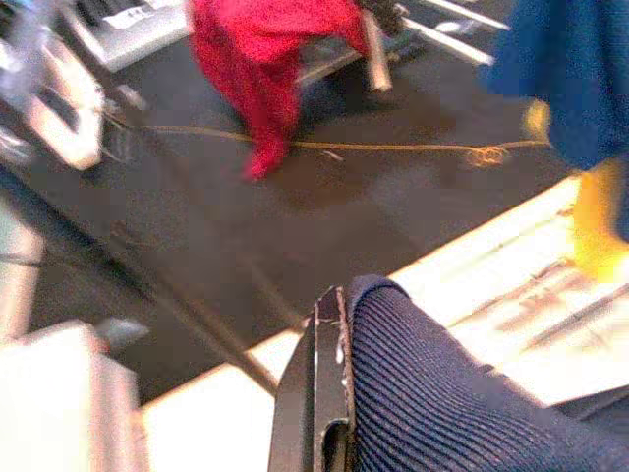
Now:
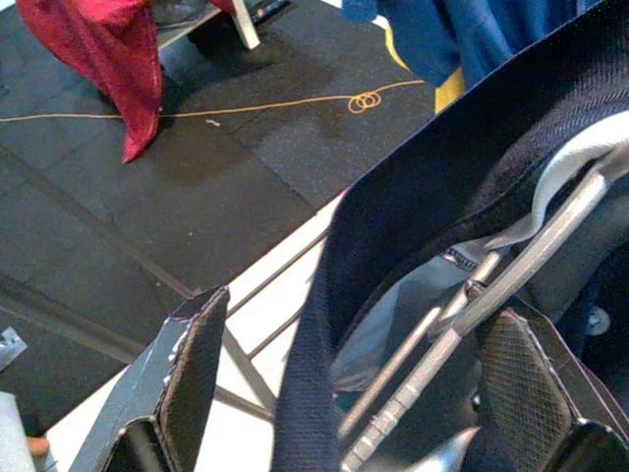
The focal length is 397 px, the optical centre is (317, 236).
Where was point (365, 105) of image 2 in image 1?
[484, 159]
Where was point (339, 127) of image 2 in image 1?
[455, 177]
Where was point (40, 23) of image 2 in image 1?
[204, 53]
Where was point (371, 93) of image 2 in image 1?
[493, 148]
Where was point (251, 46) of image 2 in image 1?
[381, 89]
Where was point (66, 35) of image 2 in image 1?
[222, 66]
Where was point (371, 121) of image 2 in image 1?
[490, 176]
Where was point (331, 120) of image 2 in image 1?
[448, 169]
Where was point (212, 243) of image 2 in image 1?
[315, 268]
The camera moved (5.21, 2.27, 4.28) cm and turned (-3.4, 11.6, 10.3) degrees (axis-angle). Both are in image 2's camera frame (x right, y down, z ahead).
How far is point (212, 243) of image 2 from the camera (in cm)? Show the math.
In image 1: (315, 268)
Lens distortion: small
Without the rotation = (315, 268) rotated by (3.4, -11.6, -10.3) degrees = (238, 252)
Parallax in x = 238 - 212 = 26 px
Pixels from centre = 238 - 317 = -79 px
Depth = (focal length × move right - pixels from centre × move ahead) / parallax = (397 × 5.21 - (-79) × 4.28) / 26 = (2068.37 - (-338.12)) / 26 = 2406.49 / 26 = 92.6 cm
